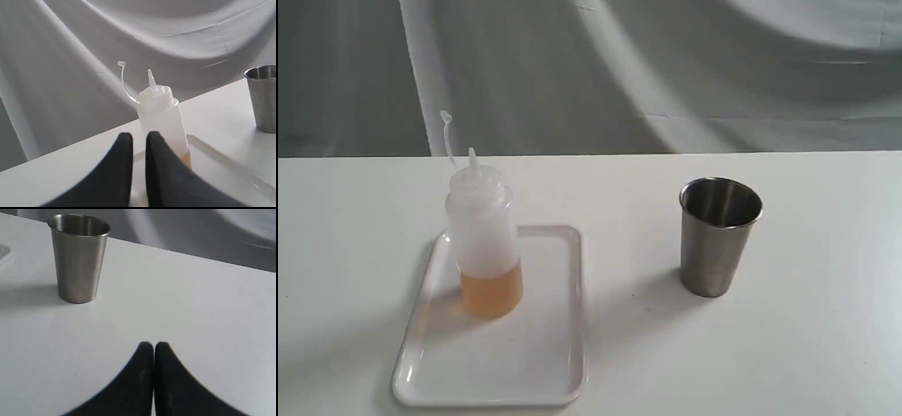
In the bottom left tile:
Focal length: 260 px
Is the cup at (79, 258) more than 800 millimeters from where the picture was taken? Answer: no
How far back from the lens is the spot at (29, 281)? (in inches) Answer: 17.6 inches
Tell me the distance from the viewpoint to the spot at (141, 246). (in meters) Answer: 0.685 meters
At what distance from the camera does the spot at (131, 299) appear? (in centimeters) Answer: 47.1 centimeters
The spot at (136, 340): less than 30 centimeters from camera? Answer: no
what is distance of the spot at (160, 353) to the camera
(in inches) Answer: 4.1 inches
